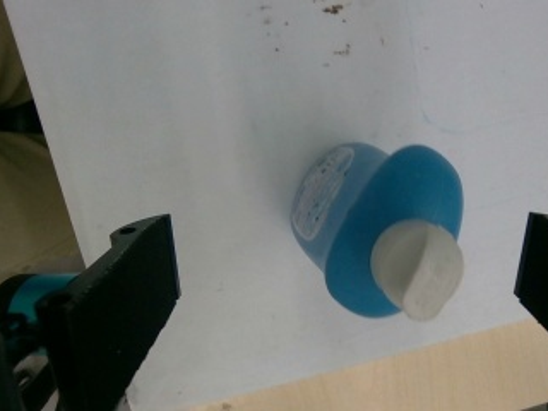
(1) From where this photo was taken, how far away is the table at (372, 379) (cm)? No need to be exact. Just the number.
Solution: 35
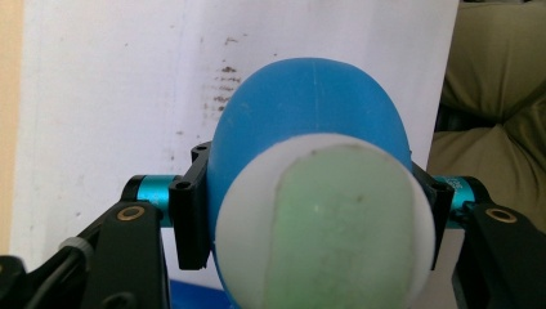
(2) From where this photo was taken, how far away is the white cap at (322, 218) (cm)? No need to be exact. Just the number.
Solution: 6
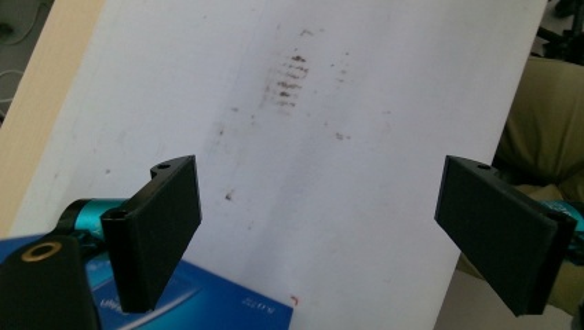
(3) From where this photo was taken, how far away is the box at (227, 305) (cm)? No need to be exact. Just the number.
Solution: 29
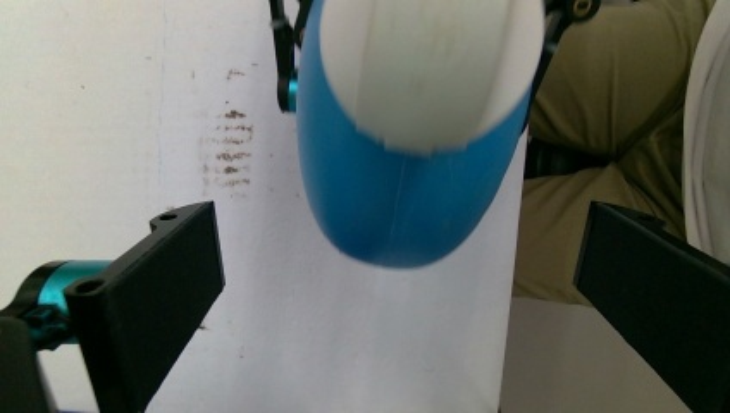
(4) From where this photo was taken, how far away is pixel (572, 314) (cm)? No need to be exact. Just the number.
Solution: 100
